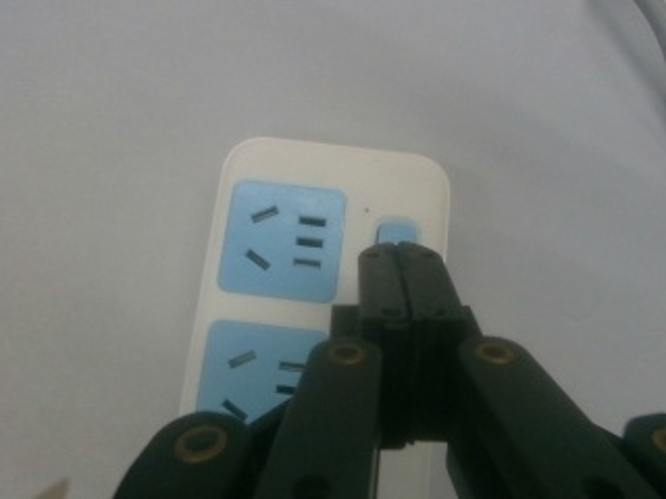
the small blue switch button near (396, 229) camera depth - 134 millimetres.
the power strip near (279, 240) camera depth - 134 millimetres.
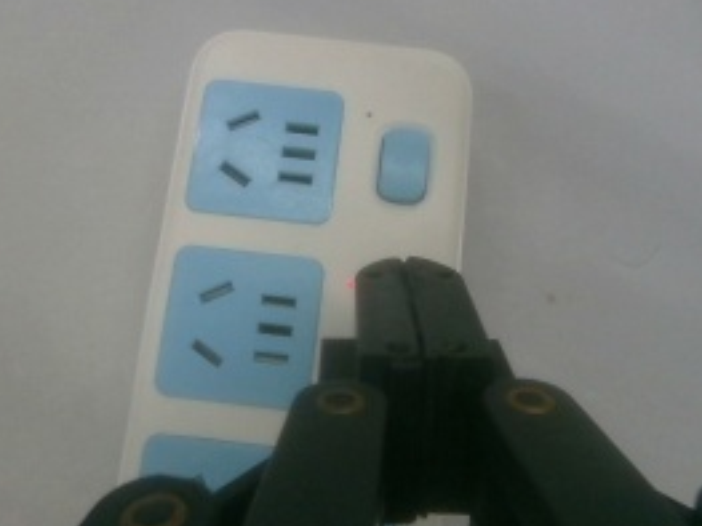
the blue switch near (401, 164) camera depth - 138 millimetres.
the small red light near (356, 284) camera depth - 100 millimetres.
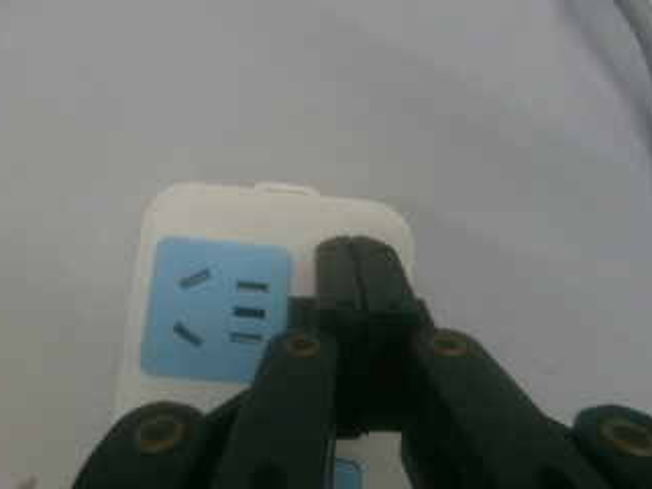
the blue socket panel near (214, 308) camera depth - 109 millimetres.
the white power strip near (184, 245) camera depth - 110 millimetres.
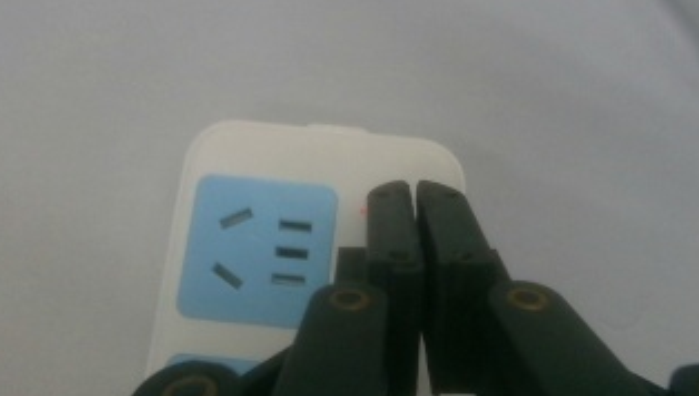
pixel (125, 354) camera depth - 139 millimetres.
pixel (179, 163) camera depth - 149 millimetres.
